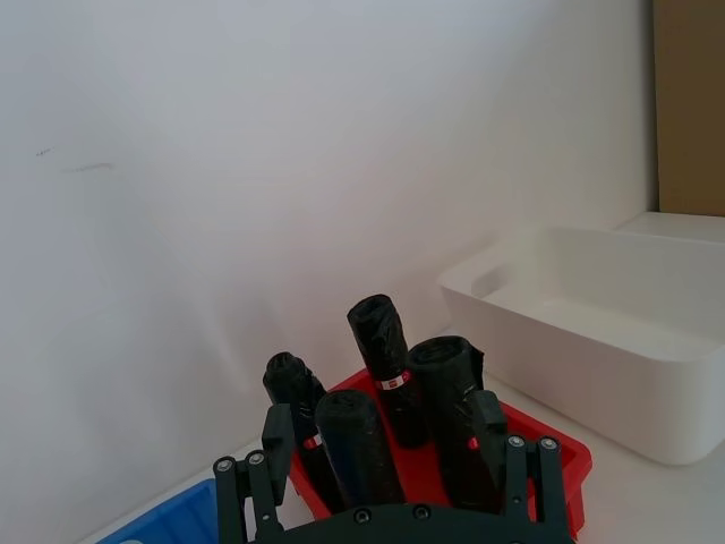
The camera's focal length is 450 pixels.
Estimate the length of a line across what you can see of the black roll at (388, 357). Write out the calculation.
Actual size ≈ 15.8 cm
Opposite edges: (366, 298), (422, 444)
Size in pixels = √((422 - 366)² + (444 - 298)²) = 156 px
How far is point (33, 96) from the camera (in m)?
0.386
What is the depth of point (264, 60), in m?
0.475
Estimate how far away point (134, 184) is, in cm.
43.5
